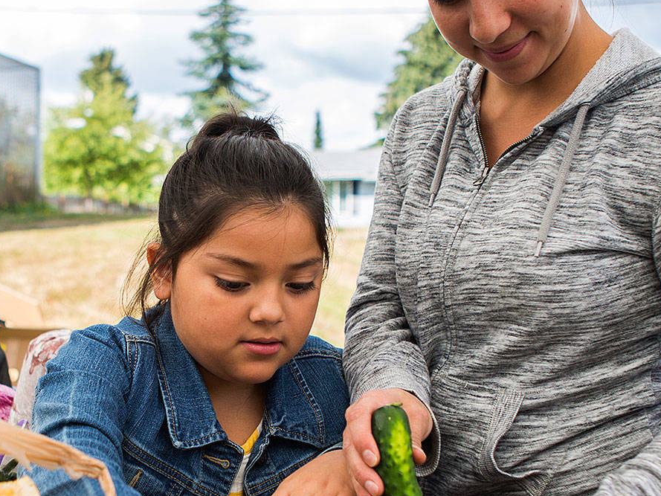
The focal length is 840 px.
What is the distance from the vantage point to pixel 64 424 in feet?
4.90

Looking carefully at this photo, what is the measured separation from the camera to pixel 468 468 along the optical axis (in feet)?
5.37

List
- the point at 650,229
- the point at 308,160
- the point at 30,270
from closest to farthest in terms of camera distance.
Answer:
the point at 650,229, the point at 308,160, the point at 30,270

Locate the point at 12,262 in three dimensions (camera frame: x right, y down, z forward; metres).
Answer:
(-5.50, 0.25, 14.23)

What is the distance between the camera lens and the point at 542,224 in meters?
1.58

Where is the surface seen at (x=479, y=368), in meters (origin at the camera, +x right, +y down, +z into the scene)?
(0.28, 0.23, 1.64)

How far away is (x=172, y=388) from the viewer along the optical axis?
1.79 meters

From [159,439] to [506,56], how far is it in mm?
1026

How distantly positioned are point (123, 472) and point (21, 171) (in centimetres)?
1743

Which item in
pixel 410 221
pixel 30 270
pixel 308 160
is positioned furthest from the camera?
pixel 30 270

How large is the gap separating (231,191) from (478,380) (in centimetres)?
68

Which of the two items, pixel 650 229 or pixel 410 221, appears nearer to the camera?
pixel 650 229

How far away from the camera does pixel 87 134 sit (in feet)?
86.9

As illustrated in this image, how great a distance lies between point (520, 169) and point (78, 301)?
12.8 metres

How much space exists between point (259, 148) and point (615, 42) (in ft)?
2.57

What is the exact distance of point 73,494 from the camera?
1.23m

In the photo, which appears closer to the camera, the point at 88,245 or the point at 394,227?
the point at 394,227

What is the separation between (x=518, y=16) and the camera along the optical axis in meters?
1.56

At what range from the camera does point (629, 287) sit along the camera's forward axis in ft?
5.03

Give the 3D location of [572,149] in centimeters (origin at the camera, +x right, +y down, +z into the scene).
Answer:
(44, -17, 160)

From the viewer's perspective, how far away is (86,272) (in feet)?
48.3

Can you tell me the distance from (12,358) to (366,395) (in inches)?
143

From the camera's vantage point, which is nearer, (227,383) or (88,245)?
(227,383)
